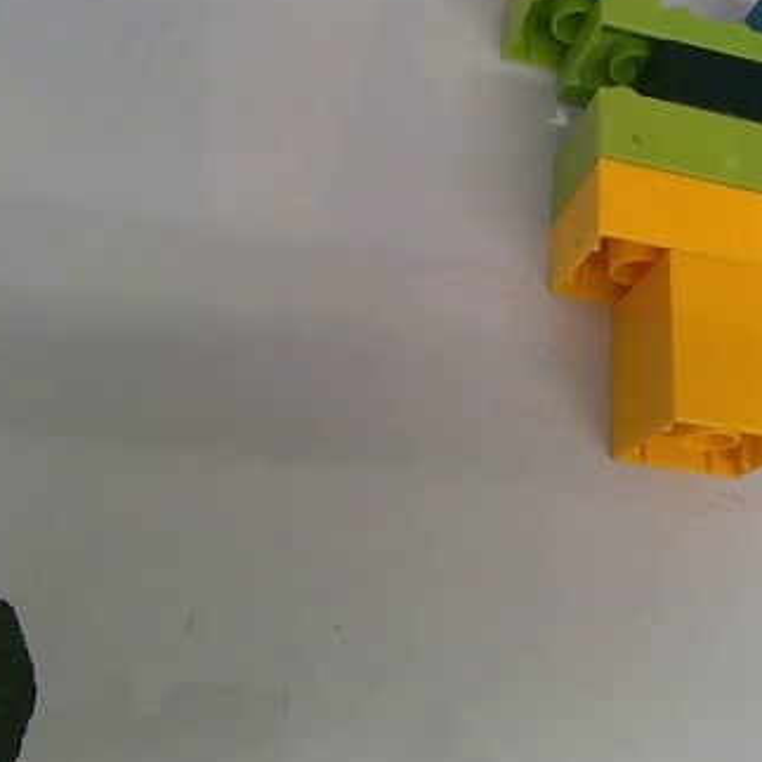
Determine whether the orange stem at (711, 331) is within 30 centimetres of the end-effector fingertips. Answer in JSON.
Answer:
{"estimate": true}
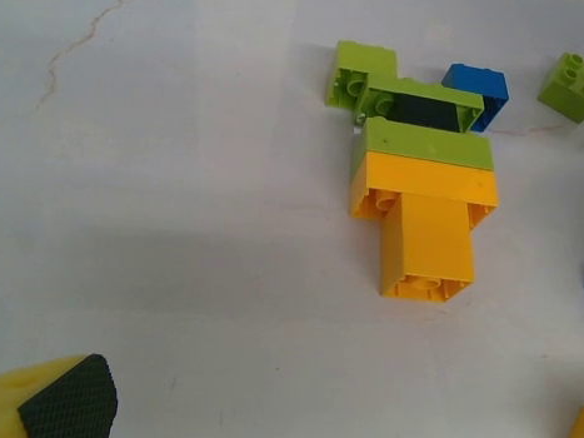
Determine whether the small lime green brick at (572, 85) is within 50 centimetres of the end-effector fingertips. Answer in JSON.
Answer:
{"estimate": true}
